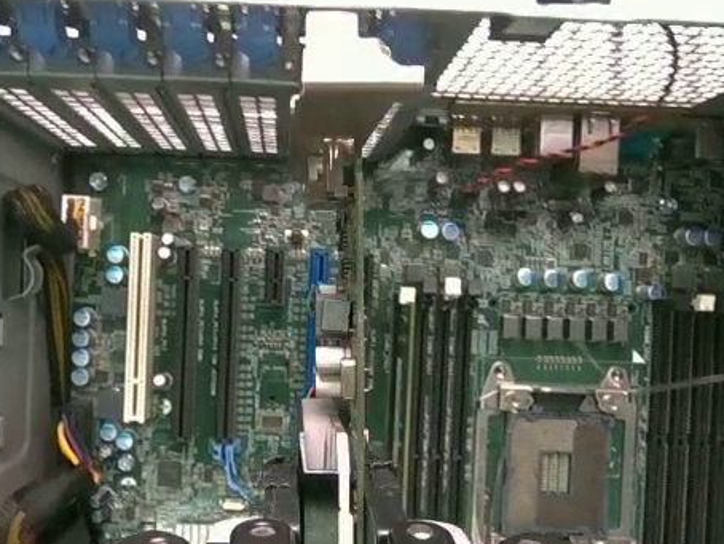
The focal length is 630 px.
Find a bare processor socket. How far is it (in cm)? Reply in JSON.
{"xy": [560, 461], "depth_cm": 29.5}
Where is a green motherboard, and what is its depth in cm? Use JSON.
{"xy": [546, 254], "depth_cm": 29.6}
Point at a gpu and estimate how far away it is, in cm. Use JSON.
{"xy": [327, 511], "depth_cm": 13.6}
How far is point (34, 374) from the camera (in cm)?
27.1
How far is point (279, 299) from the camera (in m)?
0.287
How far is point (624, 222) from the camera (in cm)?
29.6
